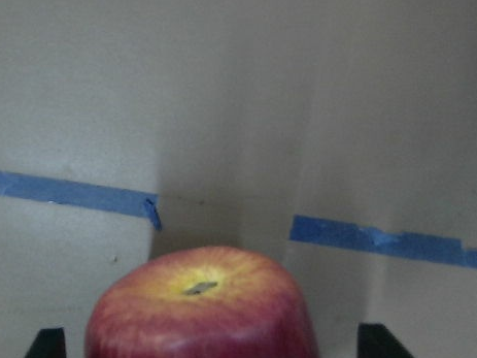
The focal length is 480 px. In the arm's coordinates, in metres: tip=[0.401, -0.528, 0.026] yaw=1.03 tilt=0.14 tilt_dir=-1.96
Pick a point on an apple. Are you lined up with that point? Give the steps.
Apple: at (204, 329)
Spot straight below the gripper: (212, 303)
Offset right in the picture ≈ 0.001 m
Offset up in the picture ≈ 0.019 m (measured in the arm's xy plane; from this camera angle, the point appears below the landing spot)
Picture right, in the arm's axes = (cos(yaw), sin(yaw)) = (cos(1.03), sin(1.03)) = (0.515, 0.857)
Picture up, in the arm's axes = (-sin(yaw), cos(yaw)) = (-0.857, 0.515)
Move = offset right × picture right + offset up × picture up = 0.001 × (0.515, 0.857) + 0.019 × (-0.857, 0.515) = (-0.016, 0.011) m
Target = tip + move = (0.401, -0.528) + (-0.016, 0.011) = (0.385, -0.517) m
Length of the move = √((-0.016)² + 0.011²) = 0.019 m
Lined up (within 0.02 m)? 0.019 < 0.02, so yes
